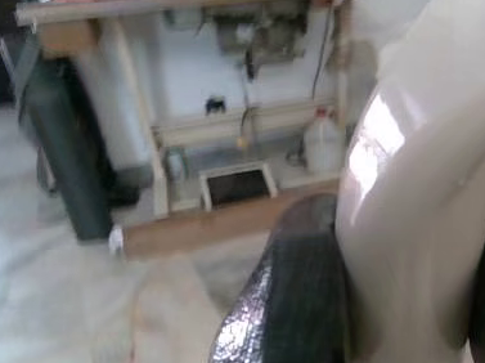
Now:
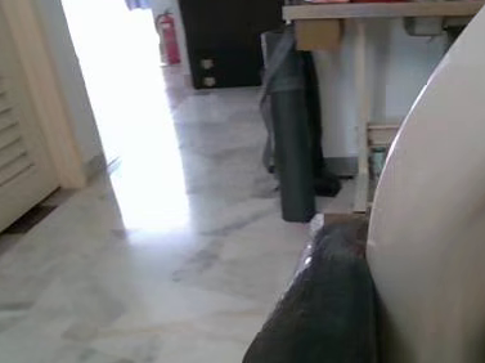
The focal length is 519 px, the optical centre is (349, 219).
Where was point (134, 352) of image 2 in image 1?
out of view
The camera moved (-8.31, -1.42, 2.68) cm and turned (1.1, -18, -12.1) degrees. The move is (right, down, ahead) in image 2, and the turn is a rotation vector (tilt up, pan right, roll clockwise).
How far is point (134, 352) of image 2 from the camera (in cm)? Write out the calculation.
In image 1: out of view, so can't triangulate
Depth: about 117.2 cm
